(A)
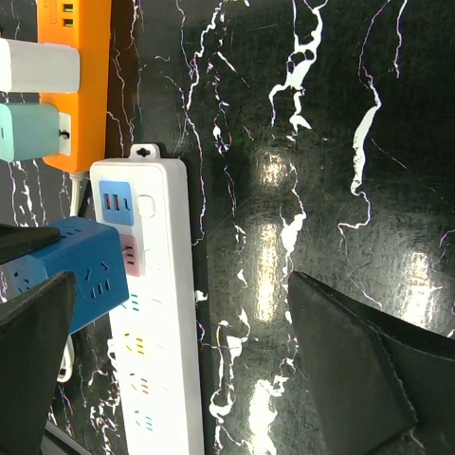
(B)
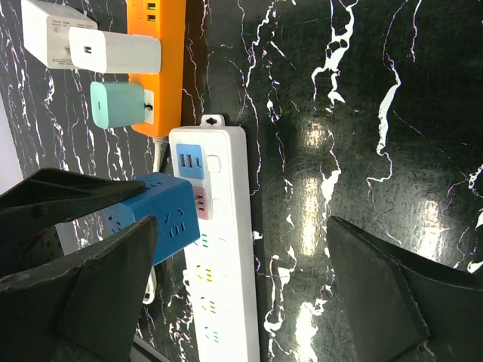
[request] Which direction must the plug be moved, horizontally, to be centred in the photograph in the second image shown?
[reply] right
